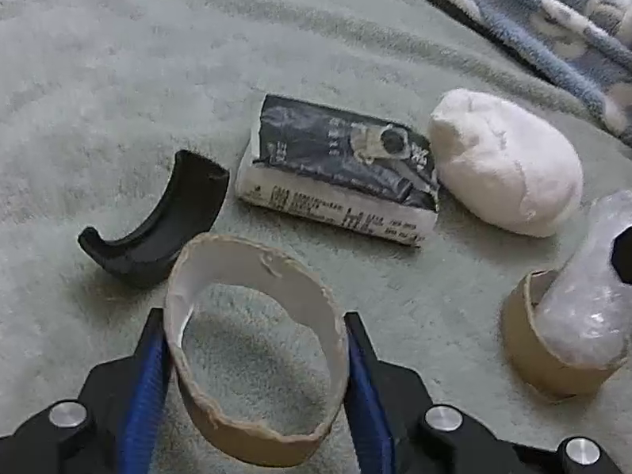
How wide must the gripper open to fit around the tissue pack?
7.1 cm
How far away does the tissue pack sit from the point where this was shot?
16.8 cm
